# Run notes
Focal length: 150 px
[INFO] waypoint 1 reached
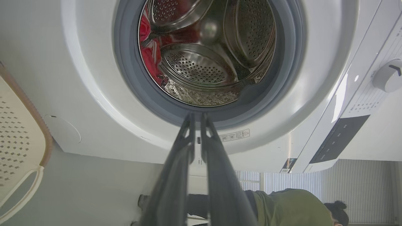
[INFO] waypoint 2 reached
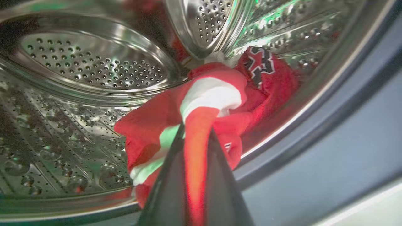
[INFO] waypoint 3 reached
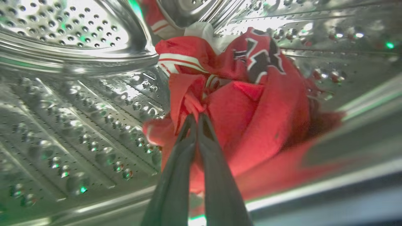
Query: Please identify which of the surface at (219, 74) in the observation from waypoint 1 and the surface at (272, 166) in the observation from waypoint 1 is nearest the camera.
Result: surface at (272, 166) in the observation from waypoint 1
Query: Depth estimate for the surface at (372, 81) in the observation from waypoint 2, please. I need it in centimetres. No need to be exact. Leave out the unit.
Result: 13
